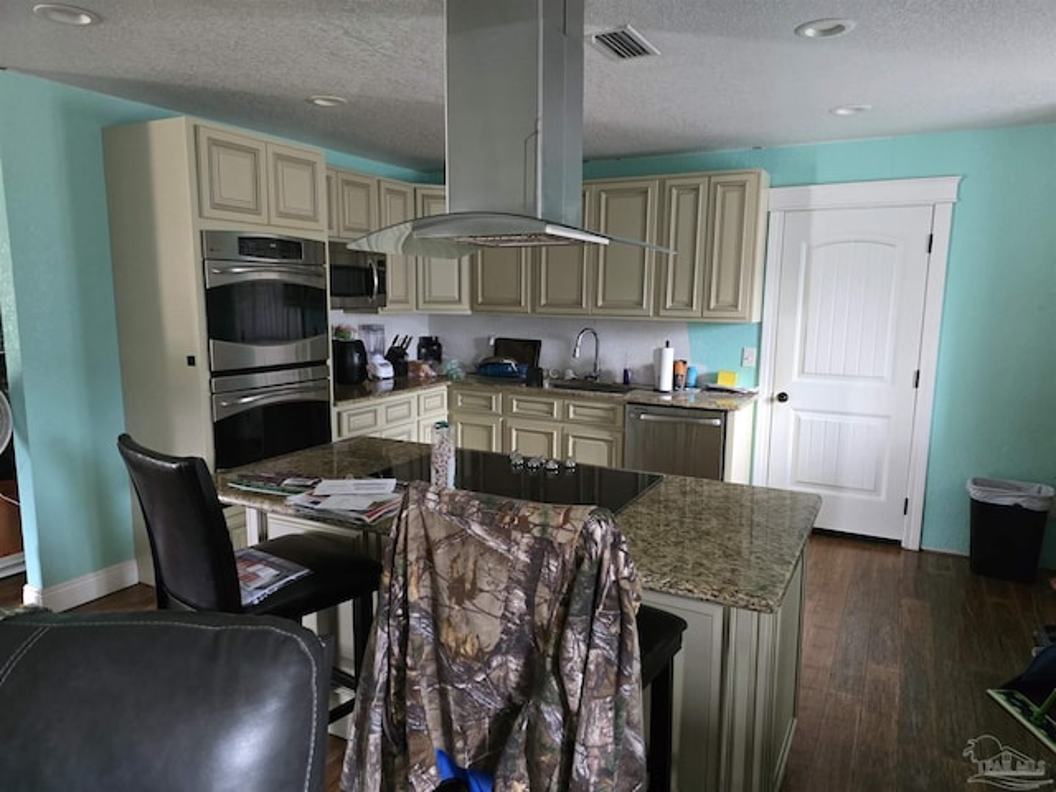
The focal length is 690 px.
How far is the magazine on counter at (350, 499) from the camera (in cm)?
208.4
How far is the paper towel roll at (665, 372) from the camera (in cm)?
444.9
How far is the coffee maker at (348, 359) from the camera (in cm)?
443.4
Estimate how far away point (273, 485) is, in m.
2.258
